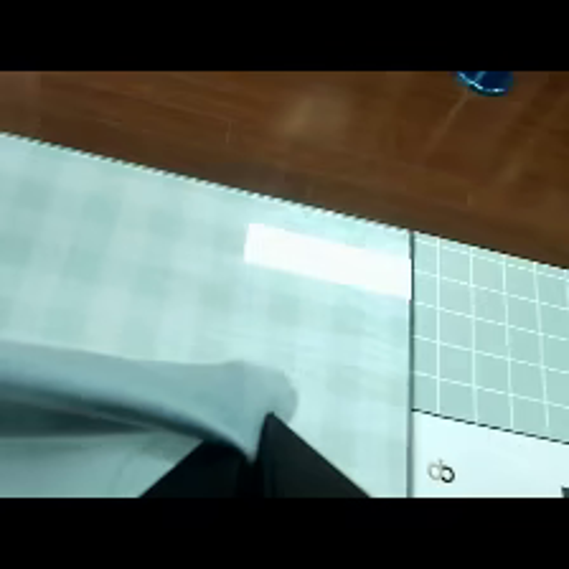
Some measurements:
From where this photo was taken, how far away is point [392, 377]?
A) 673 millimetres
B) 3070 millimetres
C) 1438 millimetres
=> A
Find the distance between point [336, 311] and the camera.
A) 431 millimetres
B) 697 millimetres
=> B
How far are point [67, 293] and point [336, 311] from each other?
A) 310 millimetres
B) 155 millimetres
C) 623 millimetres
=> A
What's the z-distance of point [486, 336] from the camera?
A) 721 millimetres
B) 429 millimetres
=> A
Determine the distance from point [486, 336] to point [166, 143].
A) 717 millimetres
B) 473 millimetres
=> B
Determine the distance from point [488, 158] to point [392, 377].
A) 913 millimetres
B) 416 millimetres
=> B
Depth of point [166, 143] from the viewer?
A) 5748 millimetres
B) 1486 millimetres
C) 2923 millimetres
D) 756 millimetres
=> D
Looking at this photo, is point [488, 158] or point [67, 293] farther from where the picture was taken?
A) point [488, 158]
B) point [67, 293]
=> A
